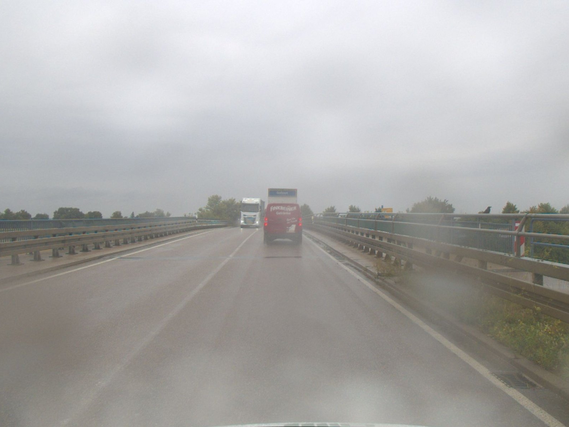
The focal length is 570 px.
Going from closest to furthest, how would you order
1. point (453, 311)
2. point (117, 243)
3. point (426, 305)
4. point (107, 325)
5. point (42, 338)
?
point (42, 338) → point (107, 325) → point (453, 311) → point (426, 305) → point (117, 243)

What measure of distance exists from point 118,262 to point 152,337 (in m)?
10.9

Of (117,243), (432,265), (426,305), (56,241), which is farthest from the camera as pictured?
(117,243)

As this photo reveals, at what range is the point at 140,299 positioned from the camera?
32.8 ft

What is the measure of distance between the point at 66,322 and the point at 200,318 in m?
1.77

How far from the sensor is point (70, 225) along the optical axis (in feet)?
68.3

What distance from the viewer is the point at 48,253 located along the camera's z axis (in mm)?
18553

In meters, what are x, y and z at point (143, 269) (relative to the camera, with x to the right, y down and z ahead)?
(-3.67, 1.40, 15.11)

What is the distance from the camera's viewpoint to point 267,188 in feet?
163

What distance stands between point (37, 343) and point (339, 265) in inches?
430

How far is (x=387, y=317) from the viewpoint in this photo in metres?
8.41

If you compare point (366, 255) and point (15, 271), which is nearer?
point (15, 271)

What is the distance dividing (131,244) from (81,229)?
17.9 feet

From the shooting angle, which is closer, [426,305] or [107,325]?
[107,325]

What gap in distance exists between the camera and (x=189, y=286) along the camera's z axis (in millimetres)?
11600

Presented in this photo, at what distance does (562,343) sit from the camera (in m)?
5.36

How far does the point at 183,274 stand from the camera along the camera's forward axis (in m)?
13.8

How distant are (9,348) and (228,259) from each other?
1192 centimetres

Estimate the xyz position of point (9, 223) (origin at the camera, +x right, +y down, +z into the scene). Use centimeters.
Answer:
(-766, 27, 1618)

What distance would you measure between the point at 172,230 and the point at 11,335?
1199 inches

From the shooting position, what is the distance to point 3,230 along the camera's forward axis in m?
15.9

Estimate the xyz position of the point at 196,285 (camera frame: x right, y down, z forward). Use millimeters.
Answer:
(-1786, 1398, 11708)
